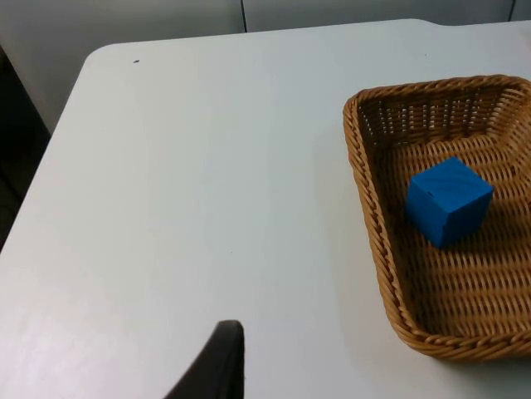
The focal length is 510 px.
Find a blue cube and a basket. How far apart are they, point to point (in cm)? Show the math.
Blue cube: pixel (449, 199), depth ~ 43.4 cm
Basket: pixel (458, 299), depth ~ 43.1 cm
Difference across the image ~ 8.5 cm
Depth difference = 43.4 - 43.1 = 0.3 cm
Straight-line distance = sqrt(difference across the image**2 + depth difference**2) = sqrt(8.5**2 + 0.3**2) = 8.5 cm
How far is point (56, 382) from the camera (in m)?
0.43
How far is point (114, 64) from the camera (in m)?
0.76
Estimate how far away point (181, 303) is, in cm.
46.8
